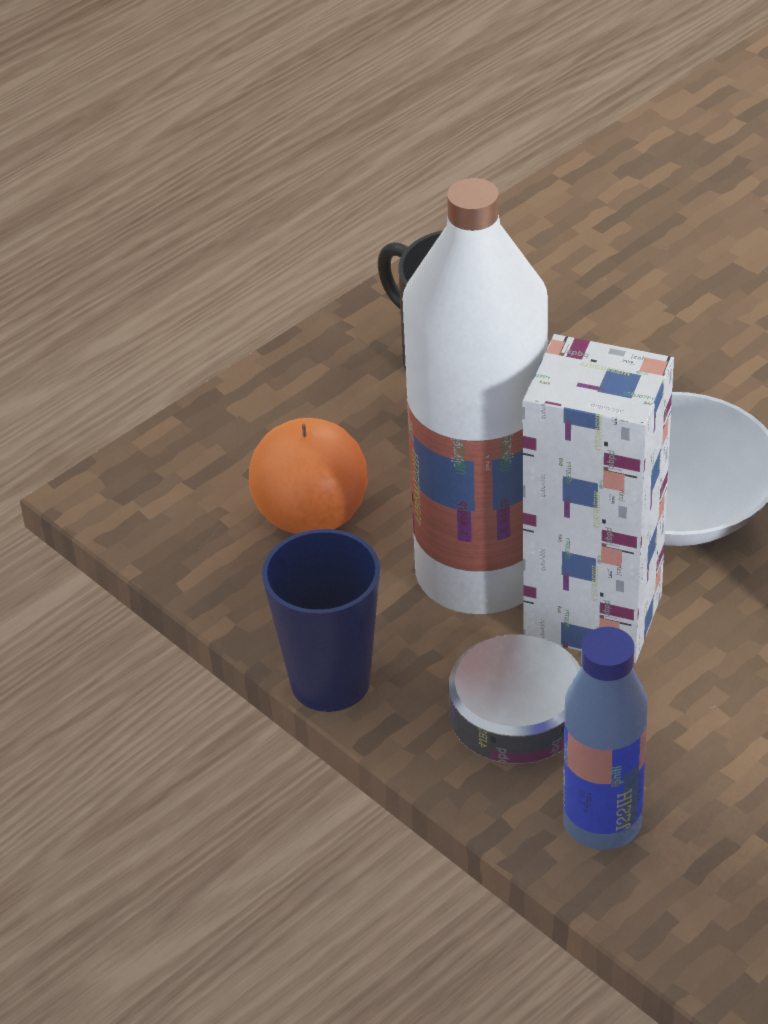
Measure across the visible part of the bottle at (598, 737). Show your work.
True span ≈ 4.7 cm
Edges: (564, 736), (645, 740)
Span in the image = √((645 - 564)² + (740 - 736)²) = 81 px
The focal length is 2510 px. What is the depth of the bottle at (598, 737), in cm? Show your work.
Distance = focal length × true span / span in the image = 2510 × 4.7 / 81 = 145.6 cm
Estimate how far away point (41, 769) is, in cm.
253.2
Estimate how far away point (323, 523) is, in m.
1.679
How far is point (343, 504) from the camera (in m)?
1.675
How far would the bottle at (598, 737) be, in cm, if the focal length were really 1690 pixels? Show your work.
Distance = focal length × true span / span in the image = 1690 × 4.7 / 81 = 98.1 cm
